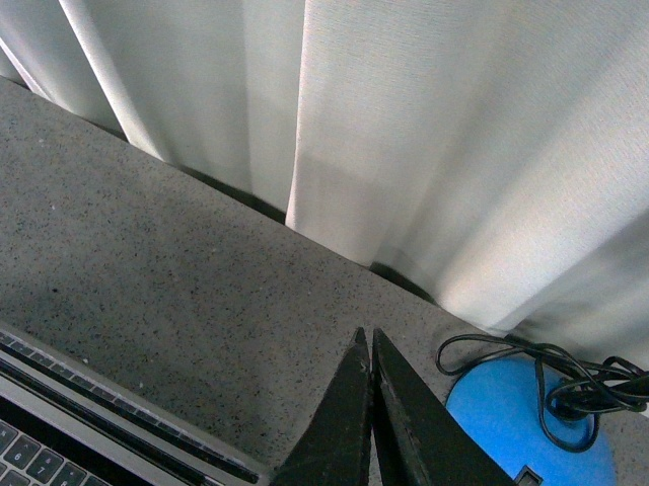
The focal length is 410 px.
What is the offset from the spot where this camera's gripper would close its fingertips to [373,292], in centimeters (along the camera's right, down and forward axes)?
(3.8, 1.9, 27.7)

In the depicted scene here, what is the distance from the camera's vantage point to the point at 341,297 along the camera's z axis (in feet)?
1.216

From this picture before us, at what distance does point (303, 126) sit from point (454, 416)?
0.827ft

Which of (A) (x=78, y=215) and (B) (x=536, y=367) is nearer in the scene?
(B) (x=536, y=367)

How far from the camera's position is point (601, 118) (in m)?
0.192

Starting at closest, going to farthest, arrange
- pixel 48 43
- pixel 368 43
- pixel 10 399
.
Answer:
pixel 368 43 < pixel 10 399 < pixel 48 43

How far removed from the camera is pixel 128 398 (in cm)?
30.6

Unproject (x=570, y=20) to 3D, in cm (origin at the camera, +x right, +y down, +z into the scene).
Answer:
(11.7, -10.9, 19.1)

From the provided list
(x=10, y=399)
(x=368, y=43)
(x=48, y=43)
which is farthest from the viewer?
(x=48, y=43)

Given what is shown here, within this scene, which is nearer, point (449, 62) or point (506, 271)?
point (449, 62)

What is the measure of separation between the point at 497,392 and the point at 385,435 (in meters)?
0.287

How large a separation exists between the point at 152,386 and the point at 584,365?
0.325 meters

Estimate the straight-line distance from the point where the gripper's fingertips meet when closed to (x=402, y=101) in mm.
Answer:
168

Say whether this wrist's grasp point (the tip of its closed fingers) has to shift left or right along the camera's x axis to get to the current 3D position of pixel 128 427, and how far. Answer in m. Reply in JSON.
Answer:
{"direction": "left", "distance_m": 0.151}

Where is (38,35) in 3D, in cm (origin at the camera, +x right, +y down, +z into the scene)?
(-25.9, -19.2, 36.2)

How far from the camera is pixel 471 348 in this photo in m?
0.361

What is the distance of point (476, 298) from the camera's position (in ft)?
1.115

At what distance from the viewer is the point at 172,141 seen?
417 millimetres

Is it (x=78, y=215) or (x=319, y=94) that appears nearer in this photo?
(x=319, y=94)

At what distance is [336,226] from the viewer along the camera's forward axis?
35.8cm

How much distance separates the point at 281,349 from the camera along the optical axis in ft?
1.115

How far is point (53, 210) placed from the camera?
0.378 m

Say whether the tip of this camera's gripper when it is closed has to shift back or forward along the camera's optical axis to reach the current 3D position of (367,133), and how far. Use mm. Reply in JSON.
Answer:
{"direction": "forward", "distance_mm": 152}

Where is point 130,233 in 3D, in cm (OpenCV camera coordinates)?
(-18.2, -1.4, 37.6)

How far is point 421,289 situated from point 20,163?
0.426 metres

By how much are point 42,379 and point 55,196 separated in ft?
0.582

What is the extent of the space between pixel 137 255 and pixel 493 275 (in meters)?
0.305
